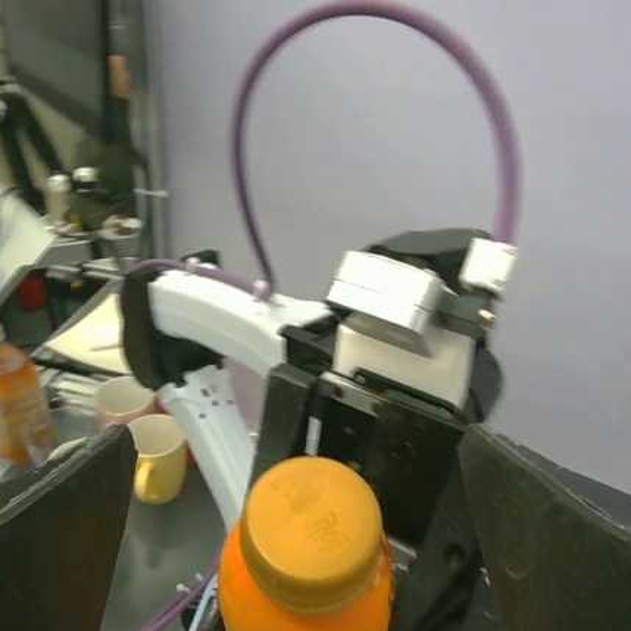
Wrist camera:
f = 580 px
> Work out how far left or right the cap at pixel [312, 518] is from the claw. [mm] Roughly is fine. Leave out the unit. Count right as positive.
+5
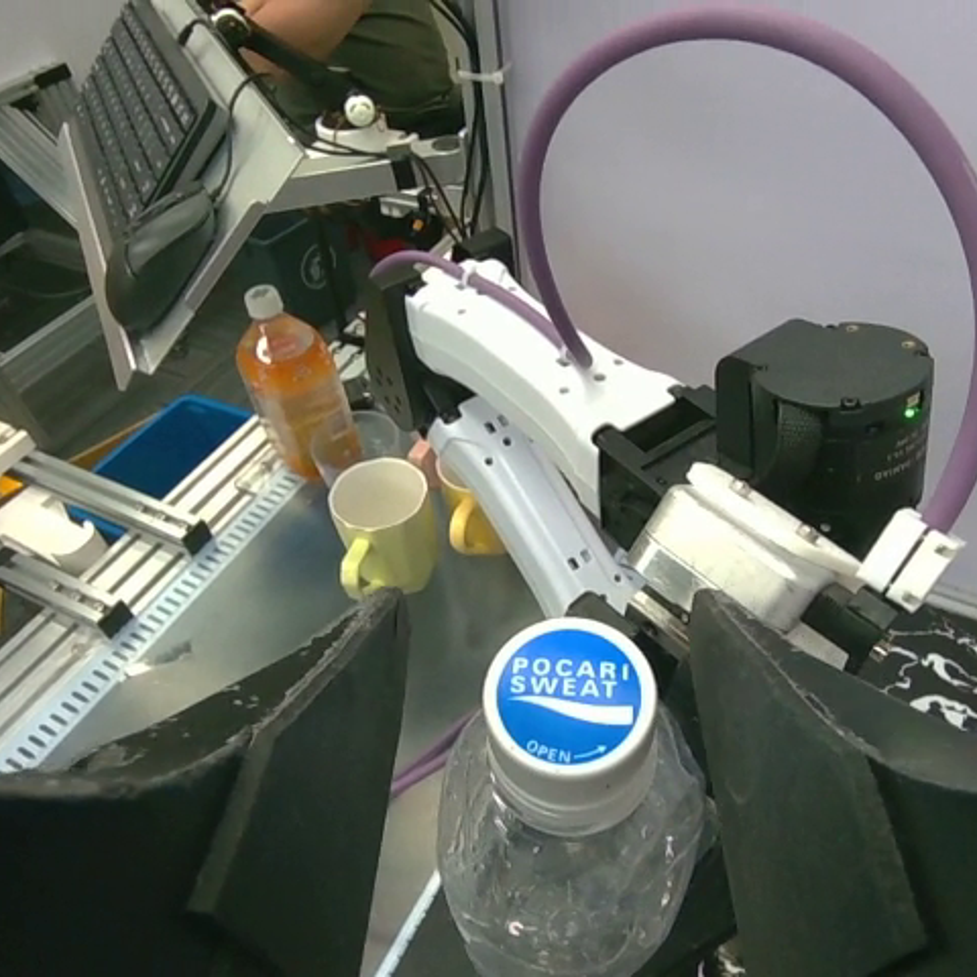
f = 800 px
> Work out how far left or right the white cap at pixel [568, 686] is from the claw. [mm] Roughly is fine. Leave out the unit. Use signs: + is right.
+5
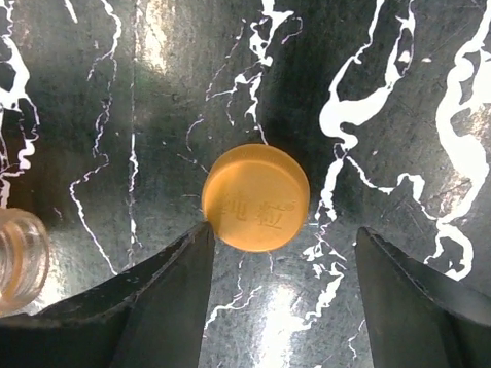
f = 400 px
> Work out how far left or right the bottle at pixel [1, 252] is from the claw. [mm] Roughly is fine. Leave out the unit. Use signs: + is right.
-97
